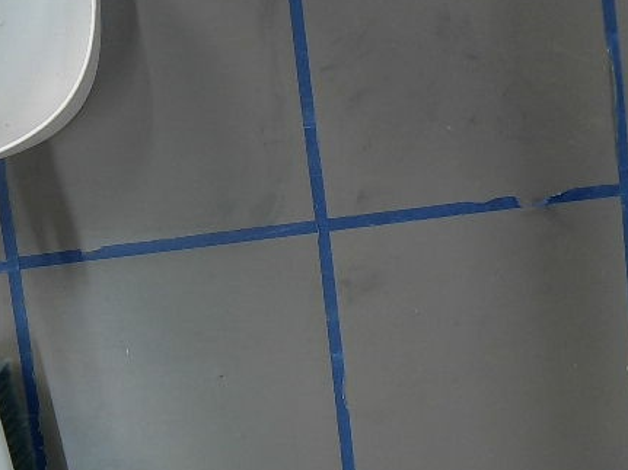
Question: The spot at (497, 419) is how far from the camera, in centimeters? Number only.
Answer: 53.9

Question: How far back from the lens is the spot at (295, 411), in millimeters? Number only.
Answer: 530

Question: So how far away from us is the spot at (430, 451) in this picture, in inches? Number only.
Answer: 21.2

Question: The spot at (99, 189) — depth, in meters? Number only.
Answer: 0.514

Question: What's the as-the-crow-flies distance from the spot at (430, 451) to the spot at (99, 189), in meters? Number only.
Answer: 0.332

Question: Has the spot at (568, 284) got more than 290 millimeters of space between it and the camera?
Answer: Yes

